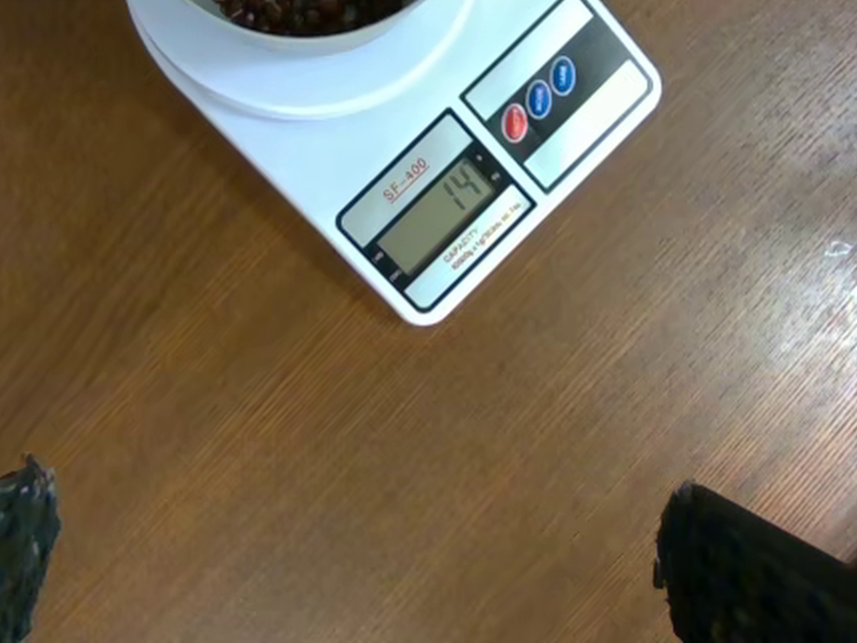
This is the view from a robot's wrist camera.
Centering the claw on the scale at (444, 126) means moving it 32 mm right and 13 mm up.
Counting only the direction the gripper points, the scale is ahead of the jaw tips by 200 mm.
